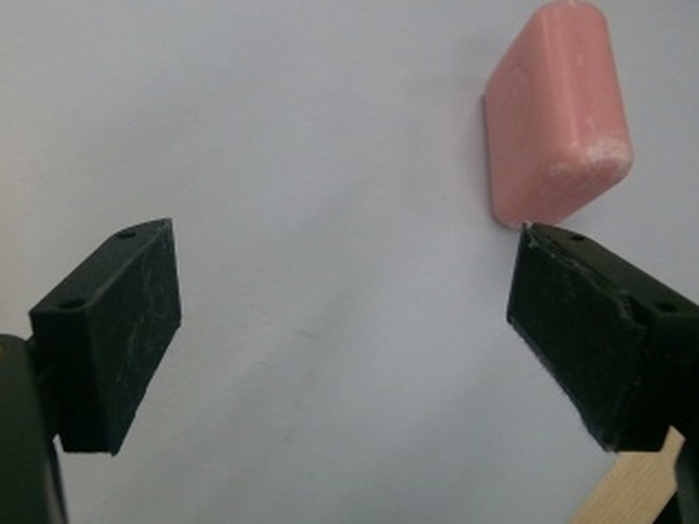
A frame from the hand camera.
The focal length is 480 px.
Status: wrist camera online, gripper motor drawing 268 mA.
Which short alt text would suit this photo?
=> A pink bar of soap sits on a pale surface beyond two black gripper fingers.
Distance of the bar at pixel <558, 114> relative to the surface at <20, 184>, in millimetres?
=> 203
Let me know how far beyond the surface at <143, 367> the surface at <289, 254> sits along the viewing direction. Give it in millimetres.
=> 100
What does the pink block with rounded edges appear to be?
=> A bar of soap
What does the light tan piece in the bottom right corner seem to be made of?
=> It seems to be made of wood.
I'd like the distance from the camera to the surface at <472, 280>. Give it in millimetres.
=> 197
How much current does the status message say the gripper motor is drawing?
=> The gripper motor is drawing 268 mA.
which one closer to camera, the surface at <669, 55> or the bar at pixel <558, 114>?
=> bar at pixel <558, 114>
